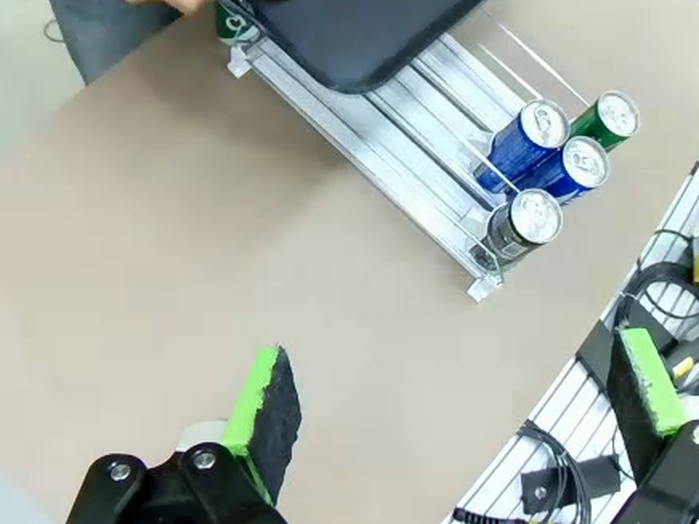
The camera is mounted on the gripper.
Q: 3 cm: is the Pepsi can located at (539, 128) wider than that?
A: Yes.
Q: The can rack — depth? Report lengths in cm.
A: 65.1 cm.
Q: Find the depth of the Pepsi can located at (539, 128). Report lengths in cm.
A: 53.5 cm.
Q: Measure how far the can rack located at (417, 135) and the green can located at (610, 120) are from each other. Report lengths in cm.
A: 21.4 cm.
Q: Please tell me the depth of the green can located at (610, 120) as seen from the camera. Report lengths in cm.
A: 55.9 cm.
